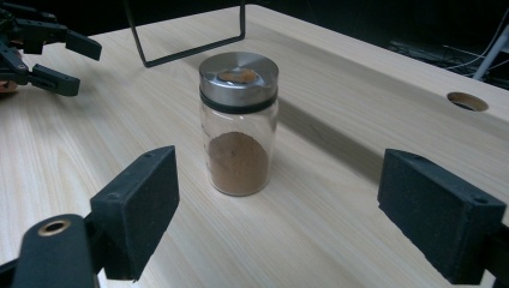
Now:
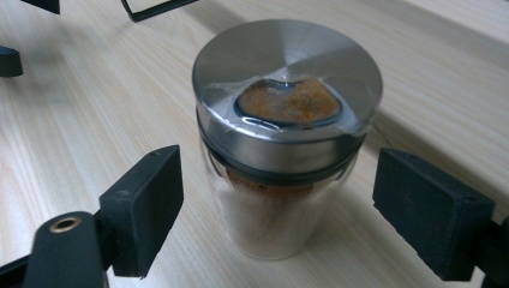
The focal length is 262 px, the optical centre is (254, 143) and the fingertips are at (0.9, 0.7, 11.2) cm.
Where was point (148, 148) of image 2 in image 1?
[160, 142]
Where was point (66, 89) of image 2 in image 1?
[100, 107]
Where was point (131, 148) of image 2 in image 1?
[148, 141]
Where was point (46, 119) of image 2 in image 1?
[86, 125]
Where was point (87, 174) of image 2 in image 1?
[119, 157]
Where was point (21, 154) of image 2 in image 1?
[71, 144]
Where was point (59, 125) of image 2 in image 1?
[96, 128]
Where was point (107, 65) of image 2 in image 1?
[128, 93]
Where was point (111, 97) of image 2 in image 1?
[132, 113]
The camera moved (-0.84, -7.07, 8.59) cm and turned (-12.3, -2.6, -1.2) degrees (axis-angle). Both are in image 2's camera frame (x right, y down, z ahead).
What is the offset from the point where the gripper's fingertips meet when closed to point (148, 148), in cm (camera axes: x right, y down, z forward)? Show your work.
Same point in image 1: (160, 142)
Lens distortion: small
With the camera's turn undone = (160, 142) rotated by (12.3, 2.6, 1.2) degrees = (172, 83)
Disparity in y = 83 - 148 = -65 px
Pixels from centre = 83 - 143 = -60 px
Depth = (focal length × move down - pixels from centre × move ahead) / disparity = (262 × (-7.07) - (-60) × 8.59) / (-65) = (-1852.34 - (-515.4)) / (-65) = -1336.94 / (-65) = 20.6 cm
Right of the camera = (x - centre x) × depth / focal length = (148 - 254) × 20.6 / 262 = -8.3 cm
Down from the camera = (y - centre y) × depth / focal length = (148 - 143) × 20.6 / 262 = 0.4 cm
From the fingertips = (right, down, depth) - fingertips = (-8.3, 0.4, 20.6) - (0.9, 0.7, 11.2) = (-9.2, -0.3, 9.4) cm
Between the fingers? no
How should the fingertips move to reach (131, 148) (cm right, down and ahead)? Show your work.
Same point in image 1: (148, 141)
Lens distortion: small
With the camera's turn undone = (148, 141) rotated by (12.3, 2.6, 1.2) degrees = (160, 82)
Disparity in y = 82 - 148 = -66 px
Pixels from centre = 82 - 143 = -61 px
Depth = (focal length × move down - pixels from centre × move ahead) / disparity = (262 × (-7.07) - (-61) × 8.59) / (-66) = (-1852.34 - (-523.99)) / (-66) = -1328.35 / (-66) = 20.1 cm
Right of the camera = (x - centre x) × depth / focal length = (131 - 254) × 20.1 / 262 = -9.4 cm
Down from the camera = (y - centre y) × depth / focal length = (148 - 143) × 20.1 / 262 = 0.4 cm
From the fingertips = (right, down, depth) - fingertips = (-9.4, 0.4, 20.1) - (0.9, 0.7, 11.2) = (-10.3, -0.3, 8.9) cm
Between the fingers? no
